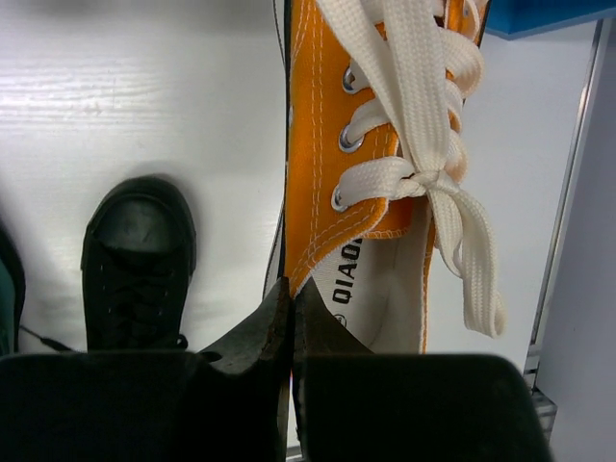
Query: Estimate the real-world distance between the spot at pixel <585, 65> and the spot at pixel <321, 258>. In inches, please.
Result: 16.5 inches.
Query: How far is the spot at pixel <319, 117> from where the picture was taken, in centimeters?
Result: 12.7 centimeters.
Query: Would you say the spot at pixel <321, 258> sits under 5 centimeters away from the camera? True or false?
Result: False.
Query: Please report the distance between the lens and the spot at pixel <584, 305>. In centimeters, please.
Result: 43.7 centimeters.
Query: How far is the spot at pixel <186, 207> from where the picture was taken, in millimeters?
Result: 317 millimeters.
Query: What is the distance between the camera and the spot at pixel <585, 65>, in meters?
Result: 0.381 meters.
